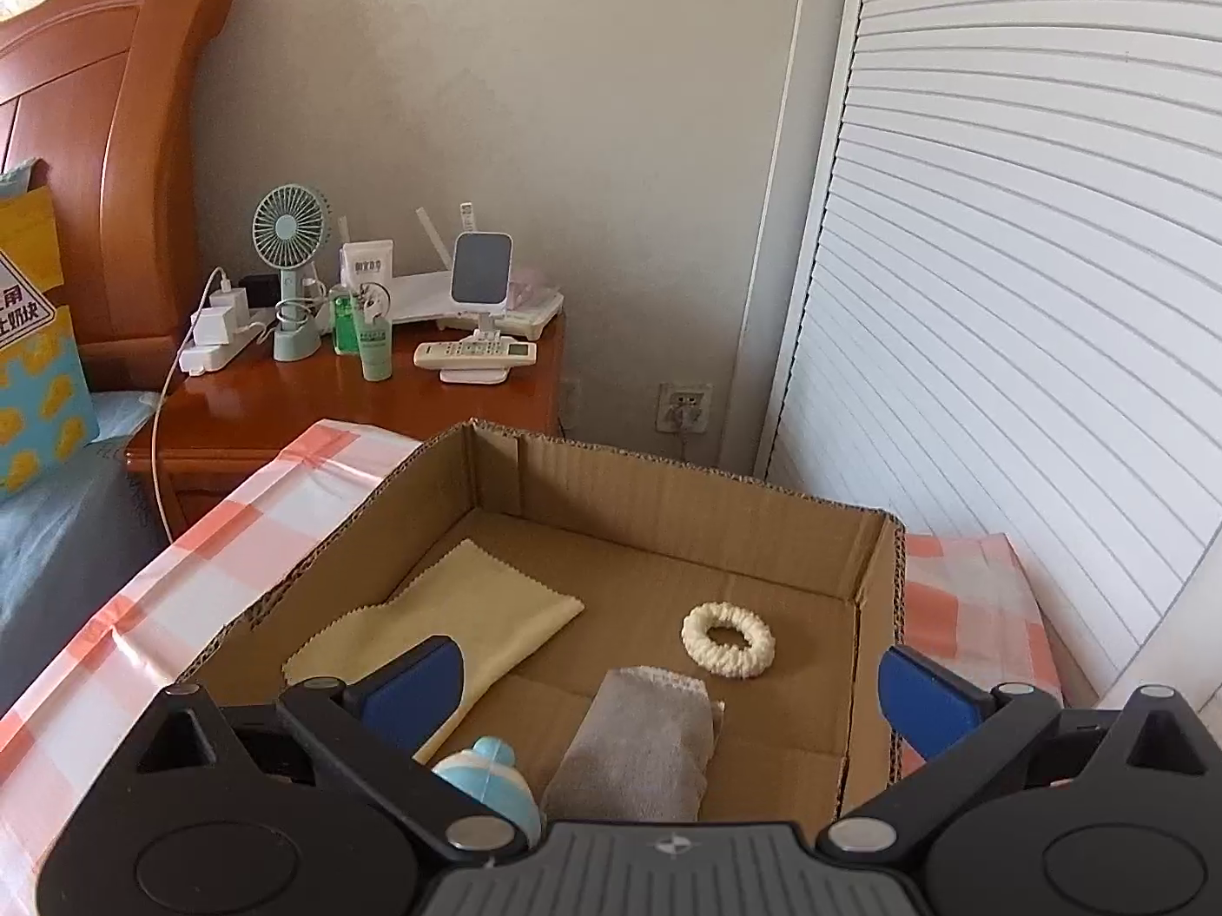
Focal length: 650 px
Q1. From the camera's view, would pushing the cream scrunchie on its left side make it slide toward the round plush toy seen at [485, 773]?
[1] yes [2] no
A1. 2

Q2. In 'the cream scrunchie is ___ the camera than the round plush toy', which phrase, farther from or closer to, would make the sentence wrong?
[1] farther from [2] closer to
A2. 2

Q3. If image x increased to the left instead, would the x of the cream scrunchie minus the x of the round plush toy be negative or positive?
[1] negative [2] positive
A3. 1

